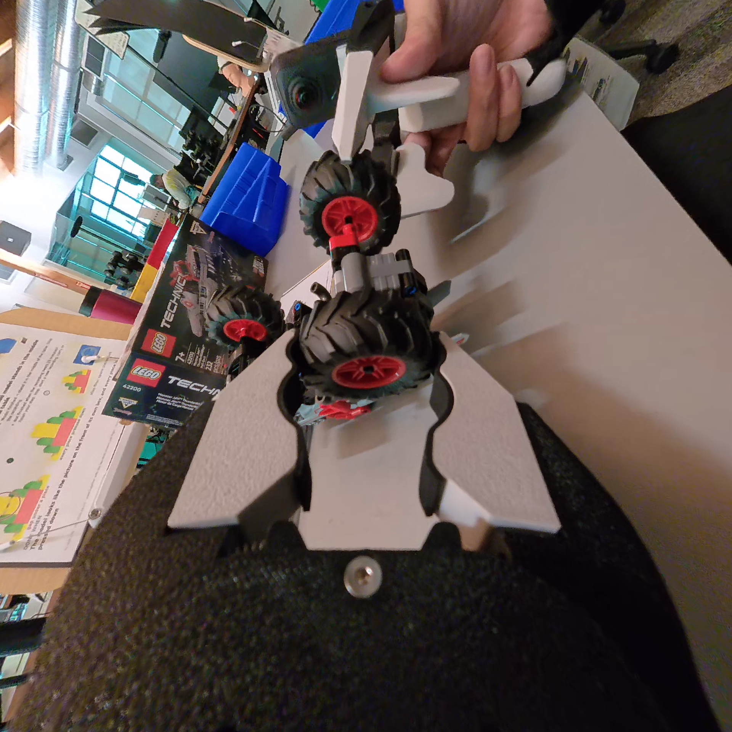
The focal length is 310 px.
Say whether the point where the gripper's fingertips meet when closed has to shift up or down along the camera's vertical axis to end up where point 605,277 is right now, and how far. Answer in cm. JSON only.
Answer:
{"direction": "up", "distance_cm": 2.9}

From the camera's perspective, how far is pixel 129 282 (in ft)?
7.321

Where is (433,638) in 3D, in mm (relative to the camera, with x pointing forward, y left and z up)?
(43, -10, -39)

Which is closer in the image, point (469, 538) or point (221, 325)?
point (469, 538)

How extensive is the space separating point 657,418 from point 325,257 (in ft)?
1.162

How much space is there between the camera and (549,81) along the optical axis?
18.5 cm

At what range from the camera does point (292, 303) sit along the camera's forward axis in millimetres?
416

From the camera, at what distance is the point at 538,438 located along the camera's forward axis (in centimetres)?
8.1

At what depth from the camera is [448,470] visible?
7.2 cm

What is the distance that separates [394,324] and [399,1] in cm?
63.7

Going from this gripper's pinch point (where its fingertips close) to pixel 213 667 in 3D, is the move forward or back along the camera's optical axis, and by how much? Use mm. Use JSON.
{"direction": "back", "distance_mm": 112}

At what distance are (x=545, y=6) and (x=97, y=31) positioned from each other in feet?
4.387

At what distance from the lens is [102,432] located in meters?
0.400

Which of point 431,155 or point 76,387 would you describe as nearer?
point 431,155

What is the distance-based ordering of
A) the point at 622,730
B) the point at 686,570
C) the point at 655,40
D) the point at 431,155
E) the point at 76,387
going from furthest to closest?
the point at 655,40 > the point at 76,387 > the point at 431,155 > the point at 686,570 > the point at 622,730

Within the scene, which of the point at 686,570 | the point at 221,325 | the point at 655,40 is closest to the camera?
the point at 686,570

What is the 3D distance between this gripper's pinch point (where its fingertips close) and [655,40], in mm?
1389

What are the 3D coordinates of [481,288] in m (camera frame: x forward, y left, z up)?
(0.201, -0.075, 0.050)

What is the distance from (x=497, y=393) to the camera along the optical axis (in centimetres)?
9.7

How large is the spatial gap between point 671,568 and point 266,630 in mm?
136

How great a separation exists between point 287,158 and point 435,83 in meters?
0.733

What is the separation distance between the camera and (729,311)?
4.53 inches

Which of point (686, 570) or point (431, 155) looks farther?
point (431, 155)

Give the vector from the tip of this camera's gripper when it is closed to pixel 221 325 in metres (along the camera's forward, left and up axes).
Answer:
(0.044, 0.093, 0.011)

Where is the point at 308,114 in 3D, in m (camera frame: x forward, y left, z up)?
(0.250, 0.047, 0.205)

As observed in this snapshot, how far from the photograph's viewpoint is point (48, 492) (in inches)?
14.19
